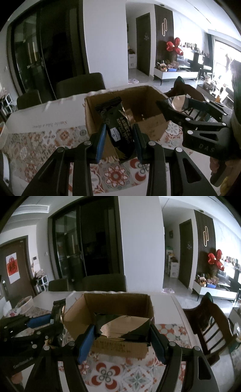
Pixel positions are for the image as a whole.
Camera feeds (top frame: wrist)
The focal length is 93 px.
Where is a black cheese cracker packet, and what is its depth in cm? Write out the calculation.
Position in the image: (119, 128)
Edges: (108, 134), (130, 124)
Span in pixels = sqrt((130 - 108)^2 + (134 - 124)^2) = 24 px
Actual span ≈ 3.1 cm
Distance = focal length * actual span / span in pixels = 93 * 3.1 / 24 = 12.0 cm
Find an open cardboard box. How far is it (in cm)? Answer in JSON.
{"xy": [149, 96], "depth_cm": 34.1}
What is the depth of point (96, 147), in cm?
7.4
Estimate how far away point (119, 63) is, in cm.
131.3
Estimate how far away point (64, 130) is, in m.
0.356
